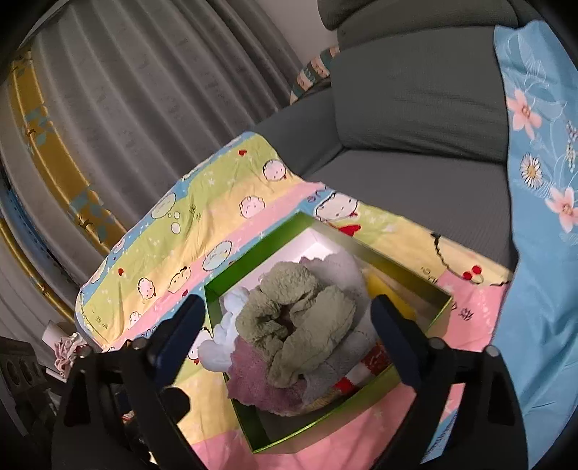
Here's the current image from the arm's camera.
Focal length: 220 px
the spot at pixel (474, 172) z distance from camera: 31.4cm.
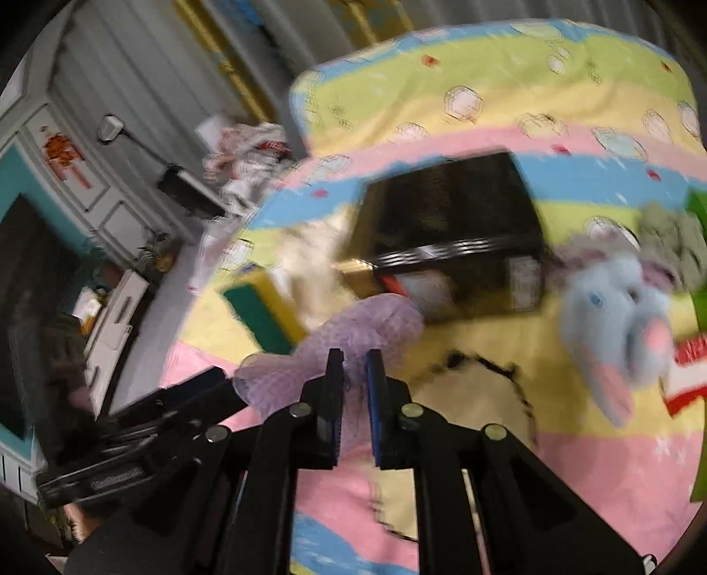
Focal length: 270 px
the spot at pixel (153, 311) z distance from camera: 164.6cm.
